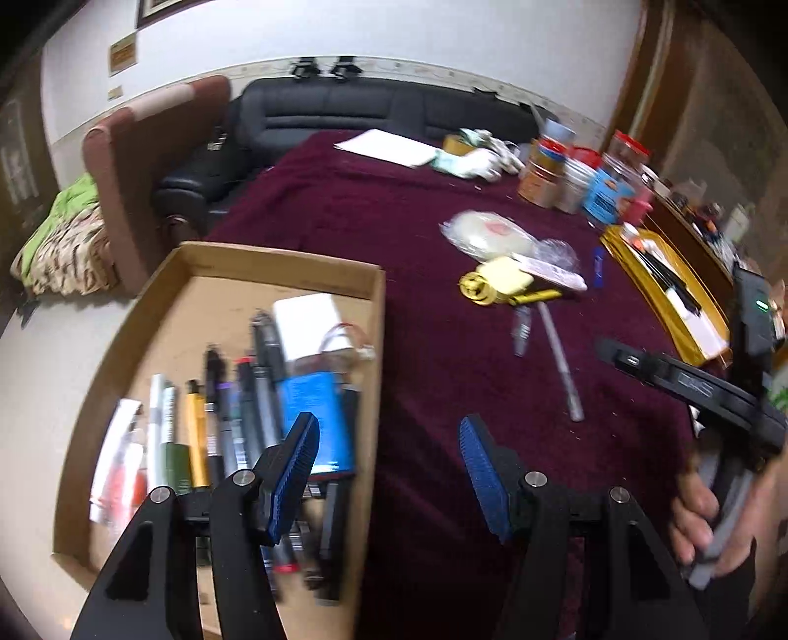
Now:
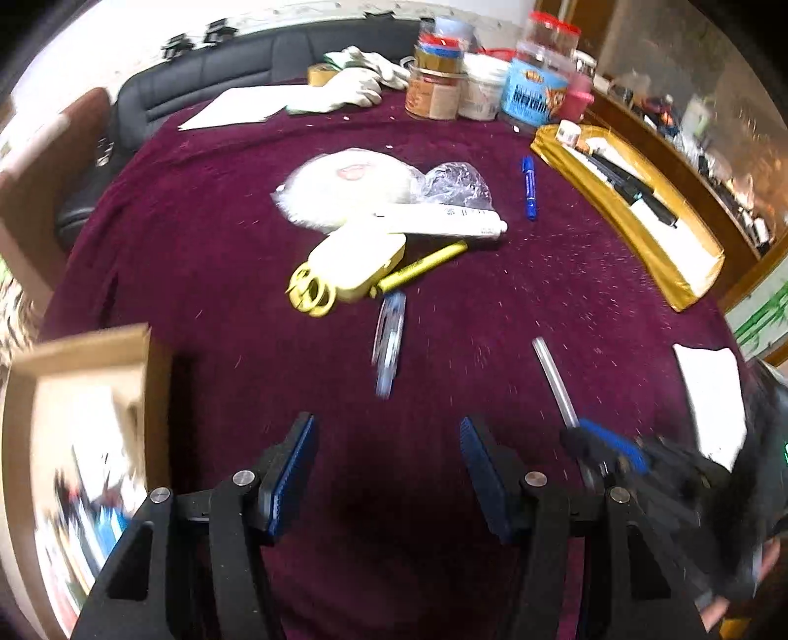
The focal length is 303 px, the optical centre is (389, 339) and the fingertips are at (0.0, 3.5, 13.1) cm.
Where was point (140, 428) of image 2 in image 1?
[372, 335]
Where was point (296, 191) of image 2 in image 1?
[458, 228]
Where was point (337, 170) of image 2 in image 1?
[485, 223]
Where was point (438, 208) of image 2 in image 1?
[548, 265]
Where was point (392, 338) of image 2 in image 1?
[525, 328]
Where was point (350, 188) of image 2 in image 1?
[496, 237]
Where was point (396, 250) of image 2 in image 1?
[527, 281]
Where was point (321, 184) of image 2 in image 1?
[476, 230]
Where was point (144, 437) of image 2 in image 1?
[379, 340]
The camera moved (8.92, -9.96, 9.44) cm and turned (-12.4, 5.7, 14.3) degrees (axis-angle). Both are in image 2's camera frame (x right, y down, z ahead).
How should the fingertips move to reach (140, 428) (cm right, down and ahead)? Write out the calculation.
Match in image 1: (372, 335)
Lens distortion: too large to triangulate
Estimated depth ~ 11.2 cm
Right of the camera ~ -13.0 cm
Down from the camera ~ 4.6 cm
From the fingertips = (right, down, depth) - fingertips = (-13.0, 4.6, 11.2) - (0.0, 3.5, 13.1) = (-13.0, 1.1, -1.9) cm
Is that point where the fingertips would close? no
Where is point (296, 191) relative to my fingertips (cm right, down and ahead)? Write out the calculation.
Match in image 1: (458, 228)
Lens distortion: too large to triangulate
Estimated depth ~ 23.0 cm
Right of the camera ~ -8.1 cm
Down from the camera ~ -12.7 cm
From the fingertips = (right, down, depth) - fingertips = (-8.1, -12.7, 23.0) - (0.0, 3.5, 13.1) = (-8.1, -16.2, 9.9) cm
Is that point where the fingertips would close? no
